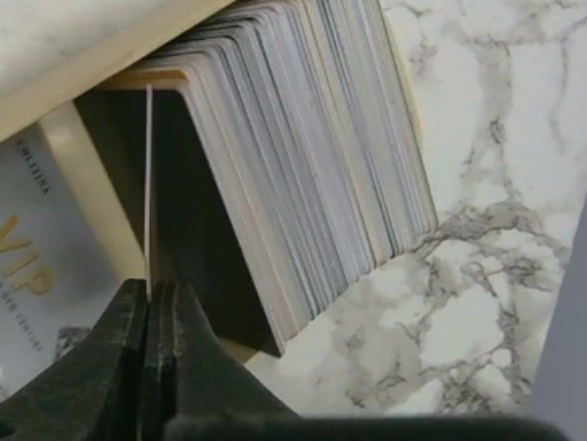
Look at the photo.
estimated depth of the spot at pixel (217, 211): 7.1 inches.
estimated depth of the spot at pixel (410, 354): 13.0 inches.
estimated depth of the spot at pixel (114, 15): 8.3 inches.
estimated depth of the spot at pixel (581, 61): 14.4 inches.
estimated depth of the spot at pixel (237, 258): 7.3 inches.
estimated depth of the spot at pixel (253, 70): 7.0 inches.
